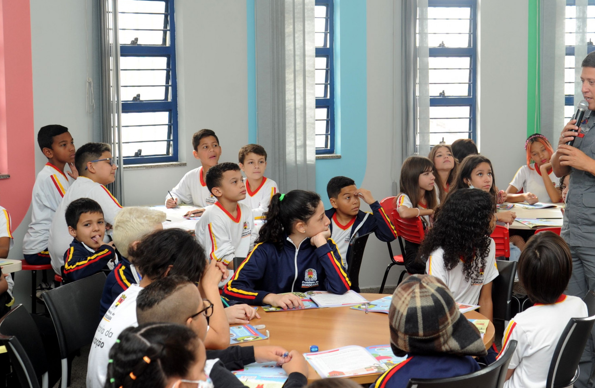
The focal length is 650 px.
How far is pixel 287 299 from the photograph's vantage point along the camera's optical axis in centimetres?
282

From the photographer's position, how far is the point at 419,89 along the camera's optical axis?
6227 mm

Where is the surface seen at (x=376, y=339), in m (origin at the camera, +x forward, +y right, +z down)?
(2.36, 0.29, 0.53)

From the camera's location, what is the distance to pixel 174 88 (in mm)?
5859

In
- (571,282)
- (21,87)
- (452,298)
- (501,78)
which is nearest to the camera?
(452,298)

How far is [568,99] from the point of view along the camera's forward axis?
271 inches

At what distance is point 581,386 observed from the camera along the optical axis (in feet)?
10.8

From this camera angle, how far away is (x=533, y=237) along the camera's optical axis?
2479mm

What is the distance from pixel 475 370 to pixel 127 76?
4.68 metres

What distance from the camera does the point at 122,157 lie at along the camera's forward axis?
5.45 metres

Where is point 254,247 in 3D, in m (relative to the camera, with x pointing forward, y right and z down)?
(3.19, -0.21, 0.26)

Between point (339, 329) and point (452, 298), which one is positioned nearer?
point (452, 298)

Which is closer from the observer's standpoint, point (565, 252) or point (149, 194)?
point (565, 252)

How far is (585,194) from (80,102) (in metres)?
3.88

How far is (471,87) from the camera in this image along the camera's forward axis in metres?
6.84

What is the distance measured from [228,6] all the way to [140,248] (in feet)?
13.2

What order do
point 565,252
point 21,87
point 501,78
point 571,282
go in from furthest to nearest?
point 501,78 → point 21,87 → point 571,282 → point 565,252

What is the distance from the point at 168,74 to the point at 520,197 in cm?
326

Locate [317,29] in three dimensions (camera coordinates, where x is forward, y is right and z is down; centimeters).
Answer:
(635, 20, -160)

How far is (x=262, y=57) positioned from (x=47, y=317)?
3.23 meters

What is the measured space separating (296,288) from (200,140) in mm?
2451

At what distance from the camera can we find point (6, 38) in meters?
4.94

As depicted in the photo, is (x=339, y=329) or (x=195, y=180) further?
(x=195, y=180)
